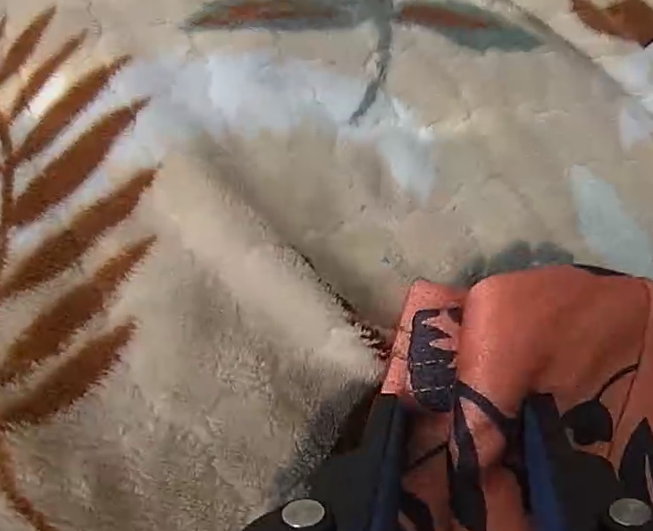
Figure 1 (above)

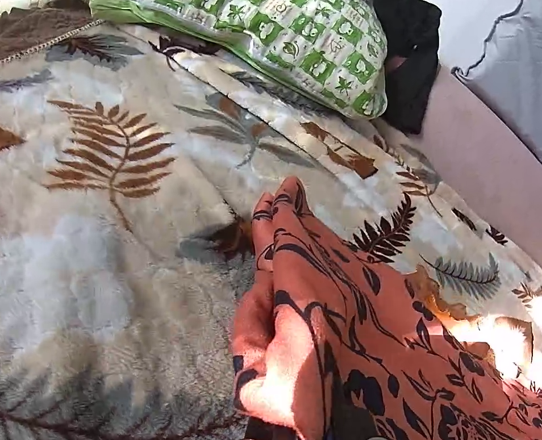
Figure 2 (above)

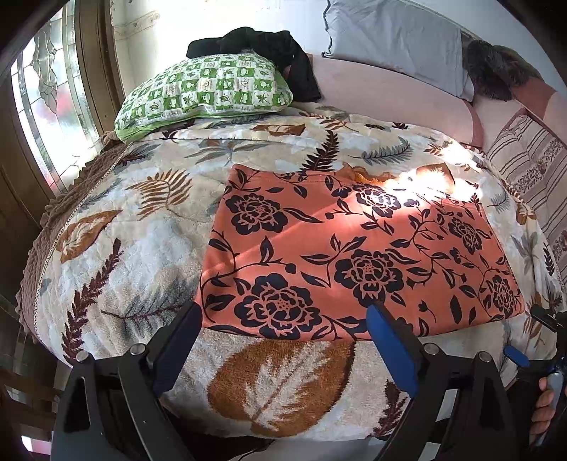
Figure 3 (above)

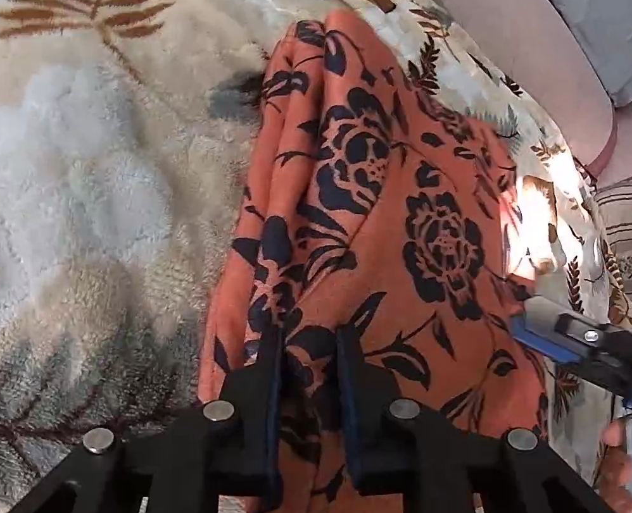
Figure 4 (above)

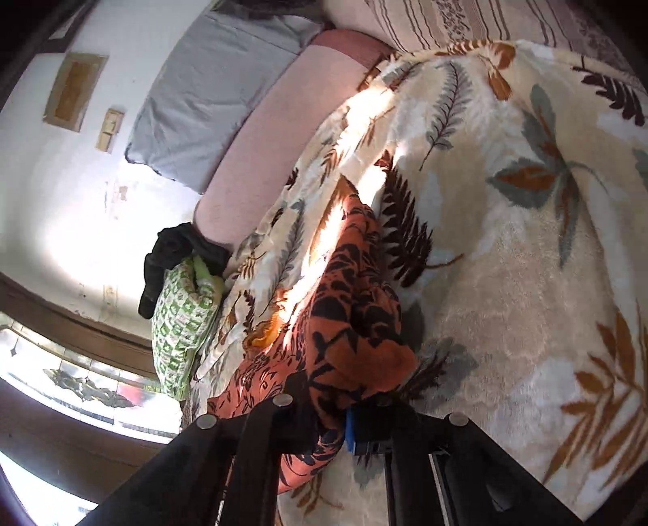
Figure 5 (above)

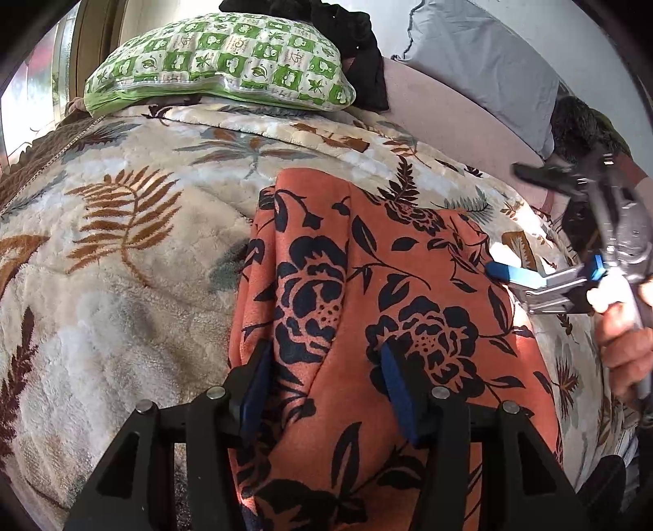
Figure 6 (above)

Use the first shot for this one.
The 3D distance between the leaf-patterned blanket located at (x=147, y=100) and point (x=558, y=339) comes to 13.3 centimeters.
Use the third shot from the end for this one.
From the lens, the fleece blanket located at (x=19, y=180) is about 10.3 centimeters away.
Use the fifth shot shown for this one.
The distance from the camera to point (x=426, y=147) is 26.1 centimeters.
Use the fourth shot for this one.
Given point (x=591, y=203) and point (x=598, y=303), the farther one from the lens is point (x=591, y=203).
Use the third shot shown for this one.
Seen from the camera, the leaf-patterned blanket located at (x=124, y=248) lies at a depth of 25.2 centimeters.
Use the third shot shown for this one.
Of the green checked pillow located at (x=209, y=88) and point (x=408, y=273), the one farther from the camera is the green checked pillow located at (x=209, y=88).
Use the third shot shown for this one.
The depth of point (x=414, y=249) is 23.9 centimeters.
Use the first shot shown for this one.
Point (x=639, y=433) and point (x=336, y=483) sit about 8.0 centimeters from each other.
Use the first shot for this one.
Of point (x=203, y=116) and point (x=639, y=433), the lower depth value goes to point (x=639, y=433).
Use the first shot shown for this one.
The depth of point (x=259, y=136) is 16.3 centimeters.
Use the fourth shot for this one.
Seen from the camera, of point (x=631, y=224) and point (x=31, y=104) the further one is point (x=631, y=224).
